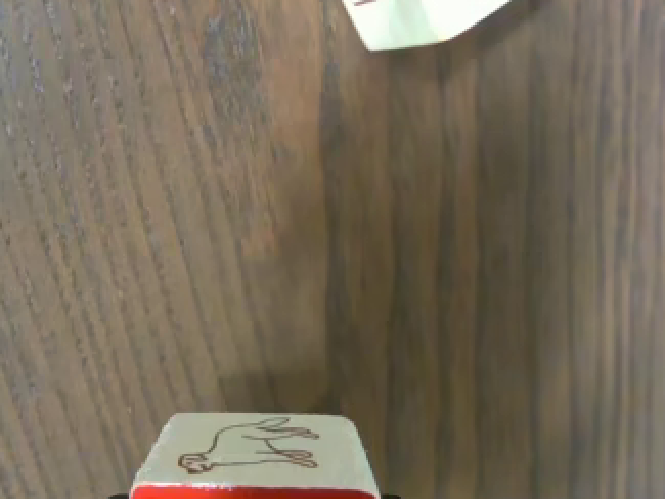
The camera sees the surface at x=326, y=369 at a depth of 14.3 cm.
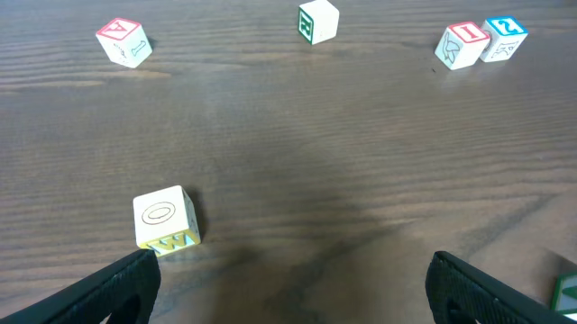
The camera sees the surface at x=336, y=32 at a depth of 31.9 cm.
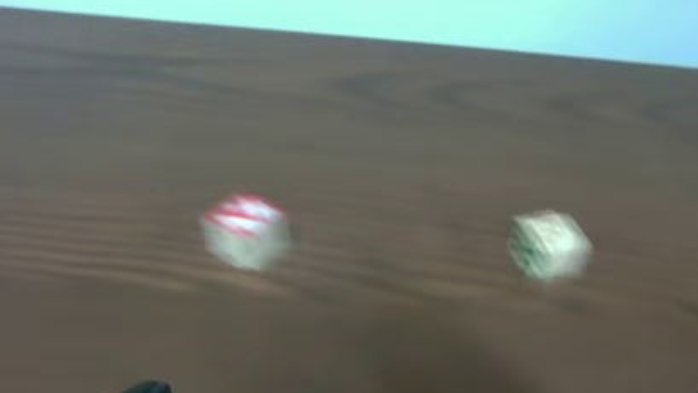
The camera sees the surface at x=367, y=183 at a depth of 41.8 cm.
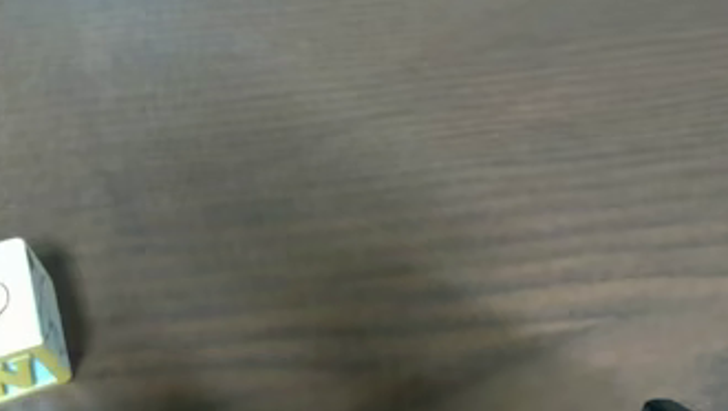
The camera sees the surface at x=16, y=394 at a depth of 17.9 cm.
